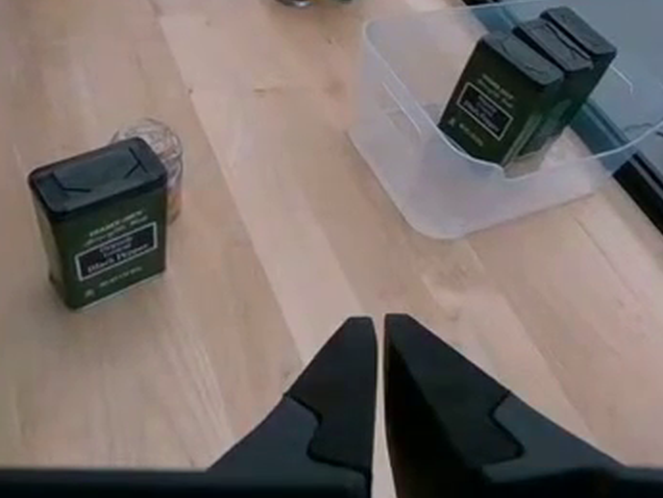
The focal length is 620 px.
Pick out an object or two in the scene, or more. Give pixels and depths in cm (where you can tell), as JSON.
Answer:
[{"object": "lone green tin", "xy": [98, 227], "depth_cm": 28.7}, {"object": "small jar", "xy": [171, 160]}]

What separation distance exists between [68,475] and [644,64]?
2.672 meters

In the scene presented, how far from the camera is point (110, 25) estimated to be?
18.57 inches

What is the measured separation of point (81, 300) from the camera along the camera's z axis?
32.3 cm

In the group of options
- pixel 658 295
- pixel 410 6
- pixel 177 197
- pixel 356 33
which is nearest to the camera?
pixel 177 197

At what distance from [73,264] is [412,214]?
8.45 inches

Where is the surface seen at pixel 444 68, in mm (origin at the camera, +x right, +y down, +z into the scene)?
(86, -138, 472)

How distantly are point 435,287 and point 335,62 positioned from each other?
0.720ft

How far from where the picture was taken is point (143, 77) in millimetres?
446

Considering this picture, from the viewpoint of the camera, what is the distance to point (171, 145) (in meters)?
0.338

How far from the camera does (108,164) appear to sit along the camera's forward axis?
0.286 metres

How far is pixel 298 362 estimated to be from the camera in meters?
0.339

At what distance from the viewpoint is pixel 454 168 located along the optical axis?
14.47 inches

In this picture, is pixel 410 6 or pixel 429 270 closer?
pixel 429 270

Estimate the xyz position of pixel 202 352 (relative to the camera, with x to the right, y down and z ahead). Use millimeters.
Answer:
(-69, 55, 330)

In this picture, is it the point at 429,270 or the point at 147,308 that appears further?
the point at 429,270

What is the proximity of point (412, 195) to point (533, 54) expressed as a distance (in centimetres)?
12.7

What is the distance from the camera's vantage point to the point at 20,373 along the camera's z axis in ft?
0.989
